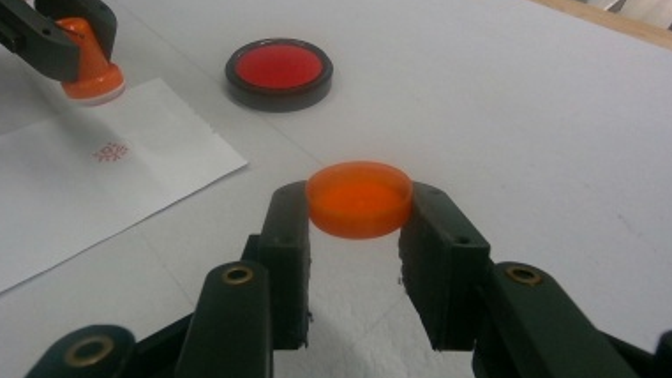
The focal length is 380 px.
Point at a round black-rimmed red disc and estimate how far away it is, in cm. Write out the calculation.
Pixel: (279, 68)
Opposite edges: (226, 75), (330, 75)
Size in the image = 330 - 226 = 104 px
Real size ≈ 6.5 cm
Distance from the camera = focal length × real size / size in the image = 380 × 6.5 / 104 = 23.8 cm
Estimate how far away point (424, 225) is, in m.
0.08
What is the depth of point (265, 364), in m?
0.05
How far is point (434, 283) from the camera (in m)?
0.08
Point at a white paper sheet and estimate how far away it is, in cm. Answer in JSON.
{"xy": [62, 181], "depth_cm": 19.1}
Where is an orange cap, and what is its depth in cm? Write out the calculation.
Pixel: (97, 85)
Opposite edges: (88, 25), (95, 104)
Size in the image = √((95 - 88)² + (104 - 25)²) = 79 px
Real size ≈ 3.4 cm
Distance from the camera = focal length × real size / size in the image = 380 × 3.4 / 79 = 16.4 cm
